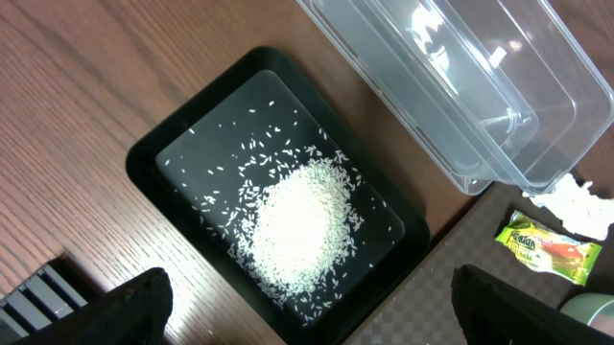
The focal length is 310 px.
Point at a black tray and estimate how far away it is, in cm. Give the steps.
Position in the image: (193, 145)
Edges: (191, 99), (381, 300)
Apparent size = √((381 - 191)² + (300 - 99)²) = 277 px
Actual size ≈ 29.1 cm
Depth = focal length · actual size / apparent size = 310 · 29.1 / 277 = 32.6 cm
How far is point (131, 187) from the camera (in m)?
0.318
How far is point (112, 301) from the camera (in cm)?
7.0
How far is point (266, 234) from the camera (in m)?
0.336
